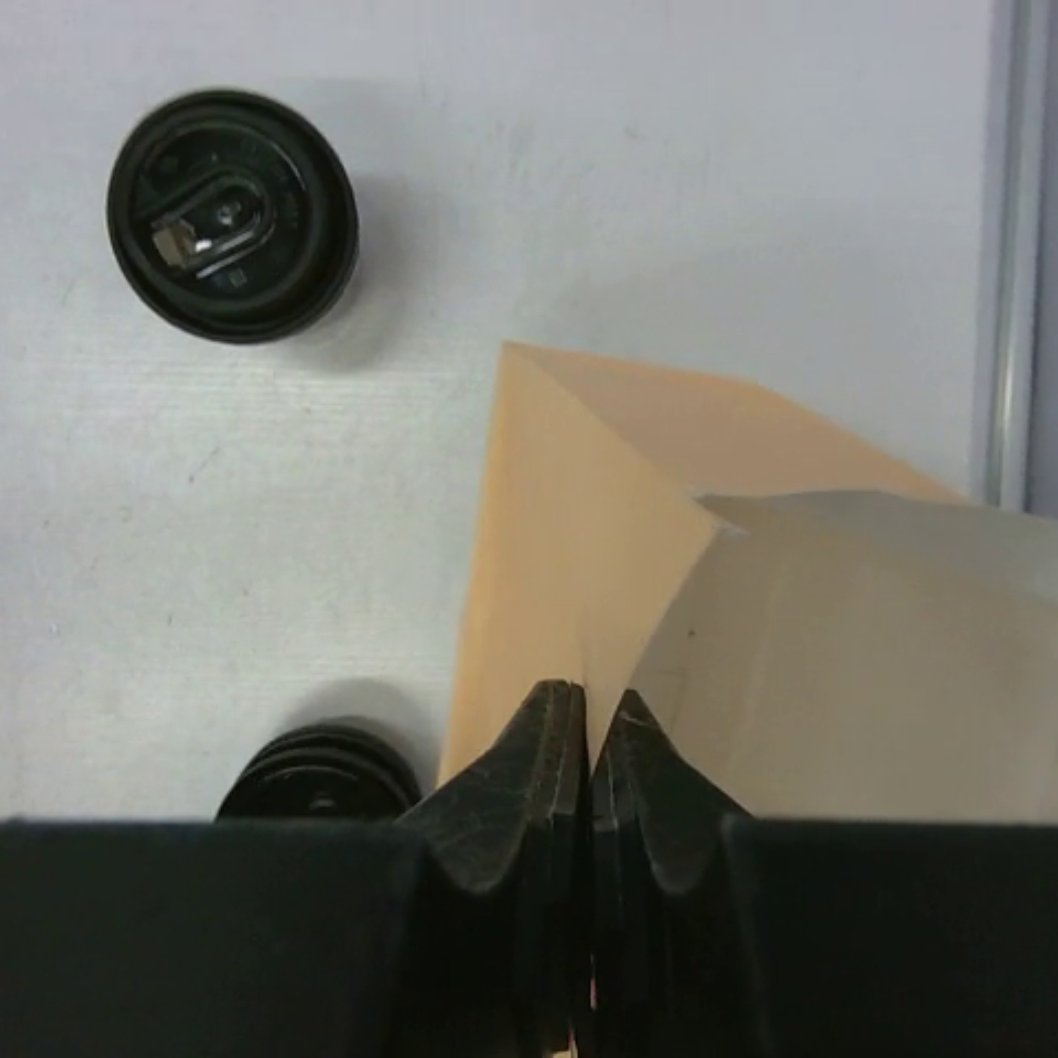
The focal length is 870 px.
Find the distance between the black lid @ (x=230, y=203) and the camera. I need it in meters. Depth: 0.307 m.
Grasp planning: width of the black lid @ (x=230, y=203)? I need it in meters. About 0.085 m, judging by the image.
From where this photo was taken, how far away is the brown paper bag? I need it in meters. Somewhere near 0.371 m.
